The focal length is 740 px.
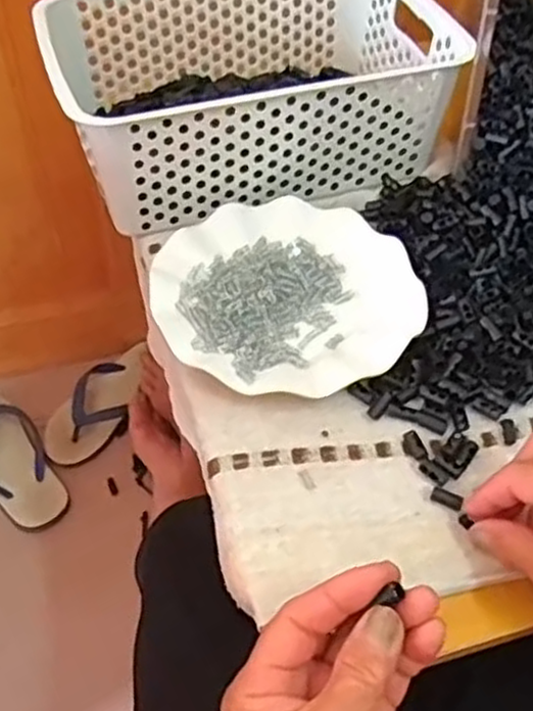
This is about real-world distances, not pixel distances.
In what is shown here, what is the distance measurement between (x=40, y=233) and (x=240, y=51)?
400mm

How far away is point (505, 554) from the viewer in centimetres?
38.9

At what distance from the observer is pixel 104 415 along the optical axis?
1.026 metres

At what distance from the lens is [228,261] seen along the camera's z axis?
54.8cm

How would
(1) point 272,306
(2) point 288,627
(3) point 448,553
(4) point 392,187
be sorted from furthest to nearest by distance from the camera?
(4) point 392,187
(1) point 272,306
(3) point 448,553
(2) point 288,627

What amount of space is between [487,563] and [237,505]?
0.143m

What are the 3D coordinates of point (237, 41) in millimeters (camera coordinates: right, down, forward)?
(-26, -285, 675)

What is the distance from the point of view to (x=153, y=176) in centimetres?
53.5

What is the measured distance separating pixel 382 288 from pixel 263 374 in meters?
0.114

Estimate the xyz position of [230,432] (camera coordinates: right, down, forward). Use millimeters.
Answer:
(-23, 49, 465)

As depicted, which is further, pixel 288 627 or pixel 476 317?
pixel 476 317

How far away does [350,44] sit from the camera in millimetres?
705

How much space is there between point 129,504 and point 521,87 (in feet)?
2.233

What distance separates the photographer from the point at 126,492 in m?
0.978

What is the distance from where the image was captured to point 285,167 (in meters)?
0.568

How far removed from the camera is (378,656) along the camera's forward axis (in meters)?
0.312

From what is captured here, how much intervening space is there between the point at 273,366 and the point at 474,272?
0.164m

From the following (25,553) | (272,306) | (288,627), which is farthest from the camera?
(25,553)

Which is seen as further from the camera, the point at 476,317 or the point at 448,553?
the point at 476,317

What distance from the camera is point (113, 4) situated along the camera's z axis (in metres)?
0.619

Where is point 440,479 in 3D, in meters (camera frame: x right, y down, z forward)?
(0.103, 0.074, 0.442)
